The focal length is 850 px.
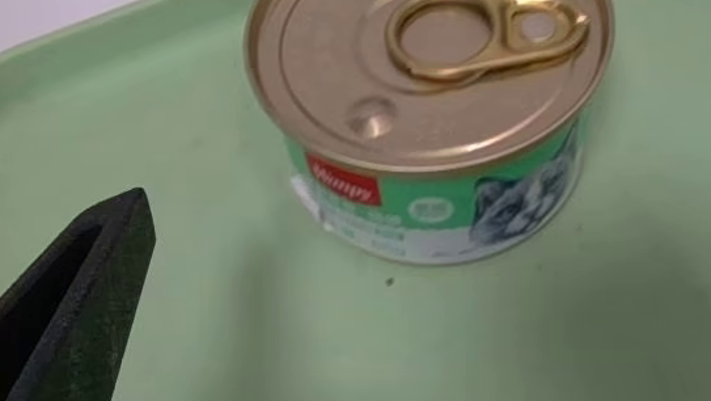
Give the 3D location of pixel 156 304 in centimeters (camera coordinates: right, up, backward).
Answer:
(-4.0, -2.1, -17.2)

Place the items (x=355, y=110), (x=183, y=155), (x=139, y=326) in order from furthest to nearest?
(x=183, y=155) > (x=139, y=326) > (x=355, y=110)

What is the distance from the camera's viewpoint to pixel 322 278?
170 millimetres

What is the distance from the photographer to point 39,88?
0.207 meters

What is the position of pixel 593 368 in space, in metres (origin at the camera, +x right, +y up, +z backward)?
(0.043, -0.031, -0.151)

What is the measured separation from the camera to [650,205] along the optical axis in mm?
169

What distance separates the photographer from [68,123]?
0.669ft

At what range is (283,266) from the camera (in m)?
0.173

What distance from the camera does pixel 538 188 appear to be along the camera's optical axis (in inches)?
6.07

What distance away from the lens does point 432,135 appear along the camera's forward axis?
144 mm

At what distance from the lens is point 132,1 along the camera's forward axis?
208 millimetres

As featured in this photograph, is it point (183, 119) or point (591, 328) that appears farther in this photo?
point (183, 119)

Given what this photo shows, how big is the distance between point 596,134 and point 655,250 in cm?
3.1

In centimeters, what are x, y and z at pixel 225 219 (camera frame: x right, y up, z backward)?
(-2.7, -0.4, -18.2)

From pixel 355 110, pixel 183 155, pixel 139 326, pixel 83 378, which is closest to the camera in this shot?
pixel 83 378

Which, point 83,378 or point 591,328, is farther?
point 591,328

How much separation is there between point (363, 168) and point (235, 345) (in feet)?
0.154

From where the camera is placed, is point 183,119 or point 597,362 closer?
point 597,362

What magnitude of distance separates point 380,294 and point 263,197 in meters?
0.035

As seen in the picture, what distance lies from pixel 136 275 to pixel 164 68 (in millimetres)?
107

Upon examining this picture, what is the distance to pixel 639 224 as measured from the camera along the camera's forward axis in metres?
0.167

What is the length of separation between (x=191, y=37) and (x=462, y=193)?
9.7 centimetres

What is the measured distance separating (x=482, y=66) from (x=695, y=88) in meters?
0.063
